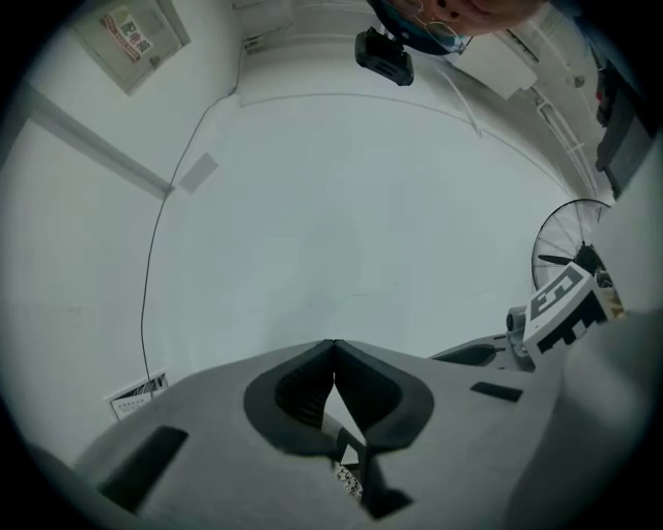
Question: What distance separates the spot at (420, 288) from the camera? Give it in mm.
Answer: 585 millimeters

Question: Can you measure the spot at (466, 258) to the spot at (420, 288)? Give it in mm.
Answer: 305 millimeters

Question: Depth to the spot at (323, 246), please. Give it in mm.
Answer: 587 millimeters

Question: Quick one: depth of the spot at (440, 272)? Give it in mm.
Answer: 593 millimeters

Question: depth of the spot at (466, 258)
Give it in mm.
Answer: 604 millimeters

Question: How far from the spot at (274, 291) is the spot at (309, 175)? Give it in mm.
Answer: 500 millimeters

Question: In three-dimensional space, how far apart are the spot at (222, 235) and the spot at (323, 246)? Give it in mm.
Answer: 436 millimeters

